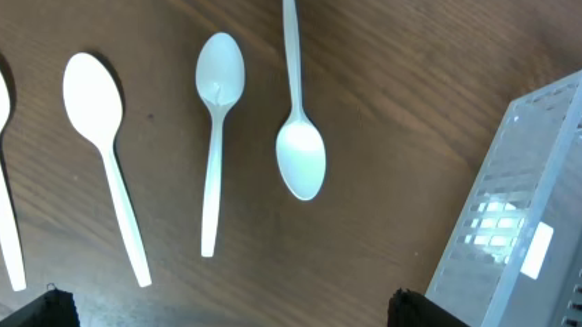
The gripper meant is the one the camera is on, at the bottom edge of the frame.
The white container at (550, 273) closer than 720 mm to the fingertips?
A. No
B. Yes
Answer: B
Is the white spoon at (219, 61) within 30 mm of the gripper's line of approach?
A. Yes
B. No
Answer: A
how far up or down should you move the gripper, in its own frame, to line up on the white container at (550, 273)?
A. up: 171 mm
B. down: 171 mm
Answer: B
